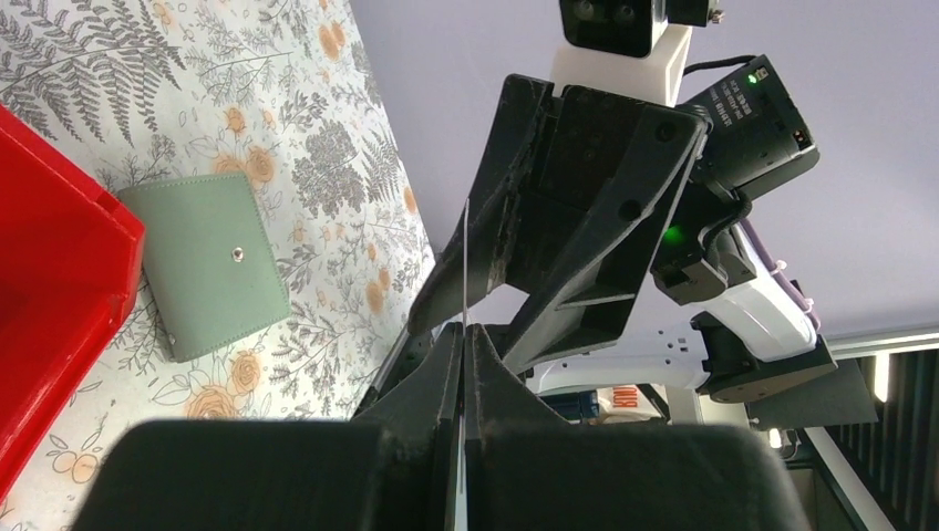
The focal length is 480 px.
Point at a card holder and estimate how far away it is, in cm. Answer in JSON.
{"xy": [209, 266], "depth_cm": 28.8}
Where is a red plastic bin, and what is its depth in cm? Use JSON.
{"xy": [70, 231], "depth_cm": 18.3}
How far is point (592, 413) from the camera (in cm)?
90.2
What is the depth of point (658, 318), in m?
0.767
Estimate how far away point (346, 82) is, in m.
0.582
